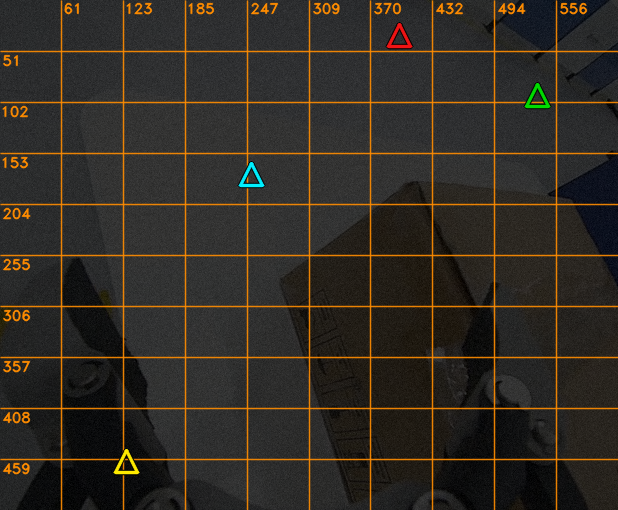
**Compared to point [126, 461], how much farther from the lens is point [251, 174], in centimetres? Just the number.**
31.6

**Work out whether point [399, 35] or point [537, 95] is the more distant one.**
point [537, 95]

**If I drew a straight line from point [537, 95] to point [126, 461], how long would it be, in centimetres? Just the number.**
521.7

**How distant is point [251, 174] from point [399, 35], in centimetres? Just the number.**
277.4

